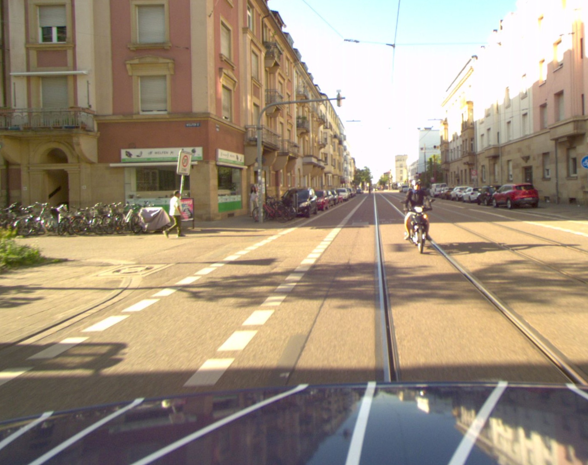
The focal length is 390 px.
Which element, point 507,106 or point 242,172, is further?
point 507,106

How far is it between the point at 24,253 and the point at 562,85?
25.9 meters

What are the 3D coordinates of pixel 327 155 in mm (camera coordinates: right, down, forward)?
(5606, -11919, 59424)

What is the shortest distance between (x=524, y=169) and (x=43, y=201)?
31550 millimetres

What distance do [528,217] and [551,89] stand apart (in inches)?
457

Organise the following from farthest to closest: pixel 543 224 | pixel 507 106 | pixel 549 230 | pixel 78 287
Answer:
pixel 507 106
pixel 543 224
pixel 549 230
pixel 78 287

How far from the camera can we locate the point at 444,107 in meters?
61.0

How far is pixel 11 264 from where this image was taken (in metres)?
10.2

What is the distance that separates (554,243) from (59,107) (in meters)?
21.5

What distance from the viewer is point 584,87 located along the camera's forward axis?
60.5 ft

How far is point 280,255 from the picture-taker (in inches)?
401

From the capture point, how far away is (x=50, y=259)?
41.1 feet

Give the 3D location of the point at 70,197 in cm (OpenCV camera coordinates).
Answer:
(-991, -175, 2029)

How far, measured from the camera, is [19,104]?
66.3 ft

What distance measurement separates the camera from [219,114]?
1994cm

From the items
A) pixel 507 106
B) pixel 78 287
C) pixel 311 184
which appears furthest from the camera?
pixel 311 184

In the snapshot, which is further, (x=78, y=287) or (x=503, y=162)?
(x=503, y=162)

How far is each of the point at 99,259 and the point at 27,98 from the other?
511 inches

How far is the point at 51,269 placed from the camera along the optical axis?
416 inches

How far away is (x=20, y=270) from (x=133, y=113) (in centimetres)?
1130

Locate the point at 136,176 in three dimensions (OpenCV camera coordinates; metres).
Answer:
(-7.41, -2.91, 20.92)

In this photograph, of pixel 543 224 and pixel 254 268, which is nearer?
pixel 254 268

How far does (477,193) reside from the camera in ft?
104
